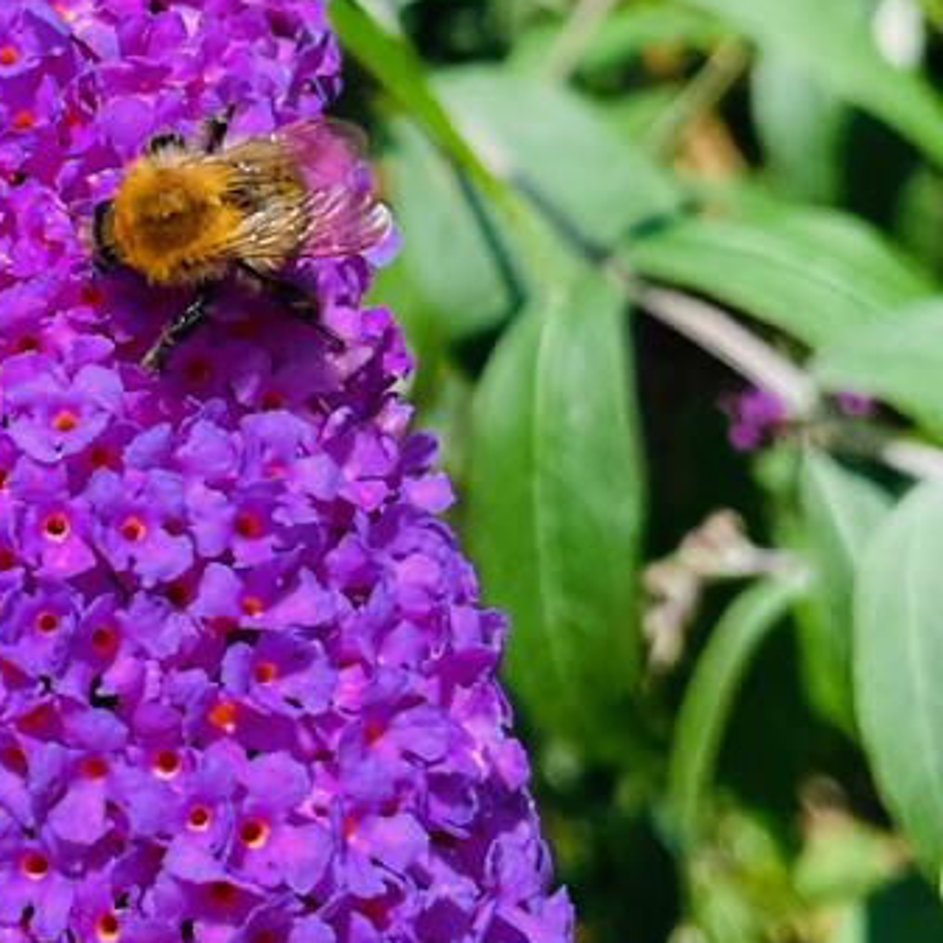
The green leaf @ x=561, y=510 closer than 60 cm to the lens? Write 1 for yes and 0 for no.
1
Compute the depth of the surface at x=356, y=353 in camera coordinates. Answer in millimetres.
200 mm
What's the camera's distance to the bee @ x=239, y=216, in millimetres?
201 mm
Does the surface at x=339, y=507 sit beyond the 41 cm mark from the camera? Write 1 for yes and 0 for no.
0
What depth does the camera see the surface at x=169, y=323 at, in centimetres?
19.8 cm
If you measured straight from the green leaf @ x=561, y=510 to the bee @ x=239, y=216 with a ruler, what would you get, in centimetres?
4.8 cm
